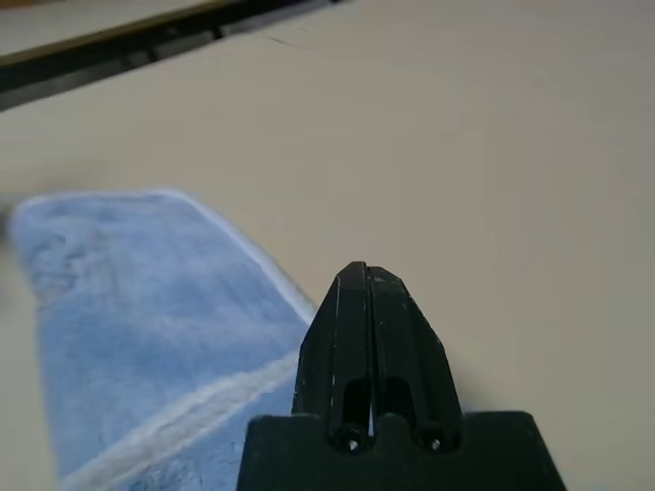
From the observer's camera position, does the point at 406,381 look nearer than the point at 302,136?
Yes

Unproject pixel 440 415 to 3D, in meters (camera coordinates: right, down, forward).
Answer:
(0.021, 0.030, 0.071)

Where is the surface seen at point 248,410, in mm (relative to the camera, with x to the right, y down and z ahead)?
(-25, 57, 138)

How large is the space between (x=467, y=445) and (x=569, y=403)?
109mm

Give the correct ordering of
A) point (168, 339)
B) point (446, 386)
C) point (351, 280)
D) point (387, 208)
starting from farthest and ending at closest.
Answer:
point (387, 208), point (168, 339), point (351, 280), point (446, 386)

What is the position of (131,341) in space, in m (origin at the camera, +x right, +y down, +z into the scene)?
(-0.082, 0.042, 0.174)

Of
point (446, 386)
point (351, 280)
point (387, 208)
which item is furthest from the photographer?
point (387, 208)

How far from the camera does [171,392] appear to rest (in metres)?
0.15

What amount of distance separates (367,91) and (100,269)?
0.29m

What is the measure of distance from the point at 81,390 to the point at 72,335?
0.103 feet

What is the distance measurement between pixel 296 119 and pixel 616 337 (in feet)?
0.93

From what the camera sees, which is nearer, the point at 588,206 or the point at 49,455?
the point at 49,455

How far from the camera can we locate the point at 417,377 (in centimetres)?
7.9

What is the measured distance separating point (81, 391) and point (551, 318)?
19.7 cm

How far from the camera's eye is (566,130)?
0.29 metres

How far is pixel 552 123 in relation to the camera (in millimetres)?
301

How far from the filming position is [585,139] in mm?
277

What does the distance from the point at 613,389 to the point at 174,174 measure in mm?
290

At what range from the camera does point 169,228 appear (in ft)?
0.76

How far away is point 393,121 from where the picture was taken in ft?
1.09

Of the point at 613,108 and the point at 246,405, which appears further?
the point at 613,108

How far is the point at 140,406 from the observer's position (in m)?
0.15

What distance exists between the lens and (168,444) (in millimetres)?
129
